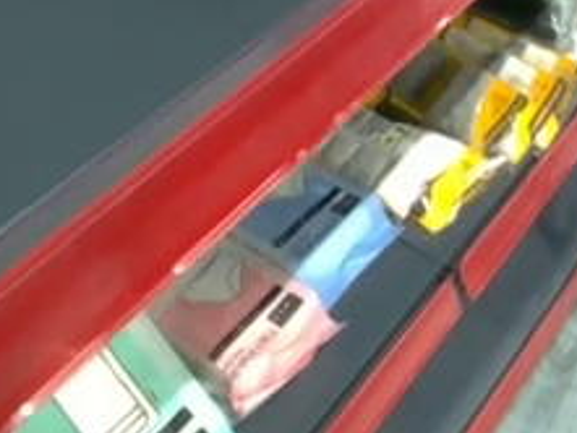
Pixel x=562, y=379 sits 1273 millimetres from the camera.
Pixel x=212, y=400 sits 643 millimetres from the camera.
Pixel x=400, y=408 sits 1121 millimetres from the camera.
Pixel x=468, y=35 sits 896 millimetres from the camera.
Pixel x=16, y=298 sits 230 millimetres from the camera.
Pixel x=400, y=429 sits 1103 millimetres from the camera.
From where the picture was taken, pixel x=494, y=95 is about 853 millimetres away.
Pixel x=400, y=429 lies at a distance from pixel x=400, y=408 of about 28 millimetres.
